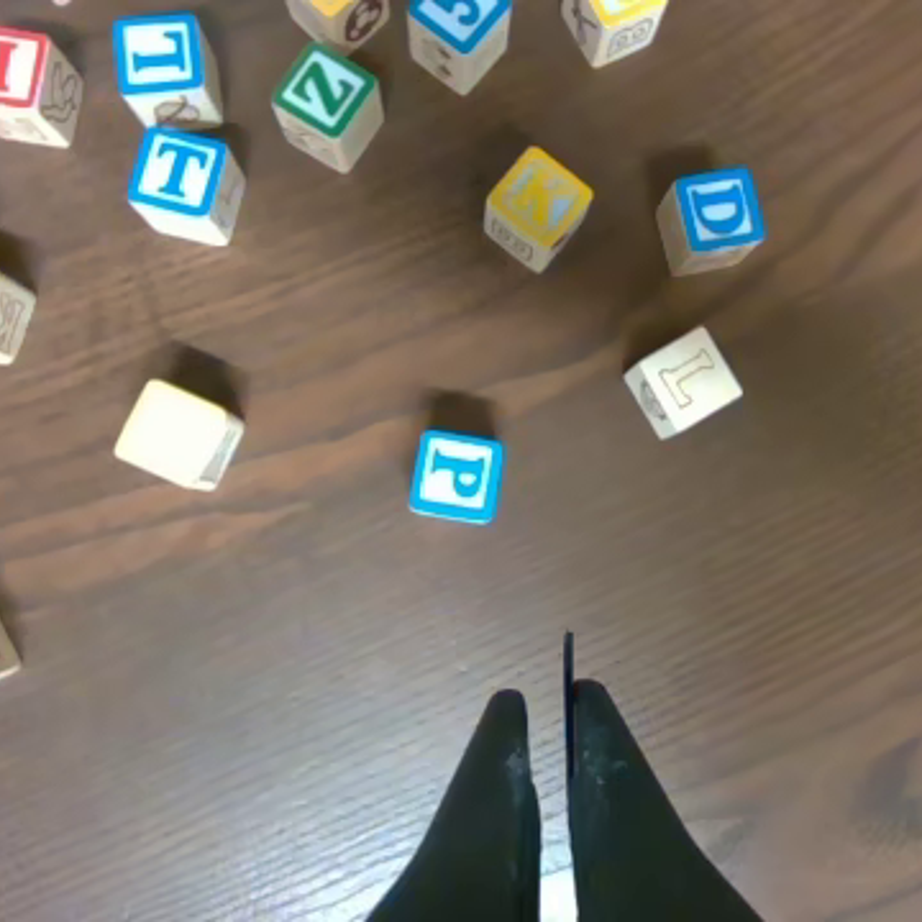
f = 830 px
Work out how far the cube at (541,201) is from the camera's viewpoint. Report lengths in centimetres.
32 centimetres
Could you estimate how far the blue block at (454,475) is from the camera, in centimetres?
30 centimetres
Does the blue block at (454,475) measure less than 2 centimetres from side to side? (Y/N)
N
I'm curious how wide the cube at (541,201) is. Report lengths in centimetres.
3 centimetres
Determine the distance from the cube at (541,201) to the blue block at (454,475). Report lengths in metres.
0.11 metres
